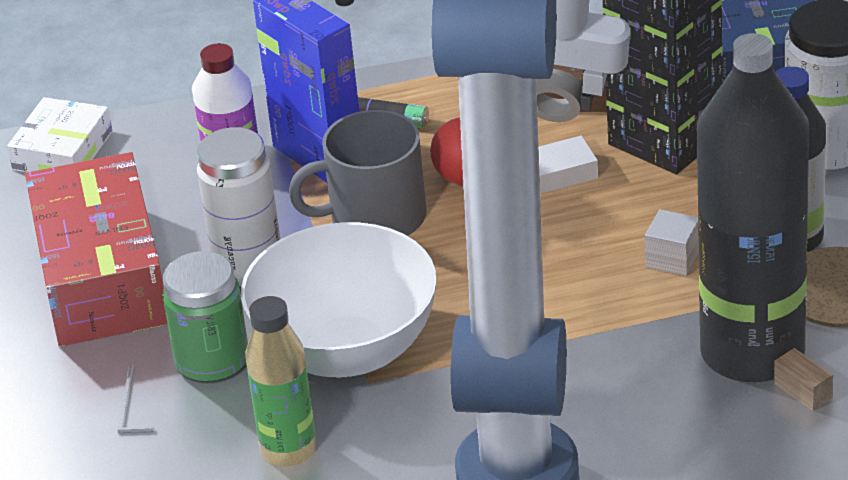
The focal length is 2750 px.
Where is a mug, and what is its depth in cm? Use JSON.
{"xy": [369, 172], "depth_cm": 240.0}
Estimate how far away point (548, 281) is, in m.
2.394
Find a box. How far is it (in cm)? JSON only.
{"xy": [96, 249], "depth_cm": 236.6}
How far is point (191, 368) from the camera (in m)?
2.313
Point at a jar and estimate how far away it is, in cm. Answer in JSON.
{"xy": [237, 196], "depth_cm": 234.8}
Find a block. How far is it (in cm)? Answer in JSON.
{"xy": [803, 379], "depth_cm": 223.5}
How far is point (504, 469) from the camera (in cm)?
215.1
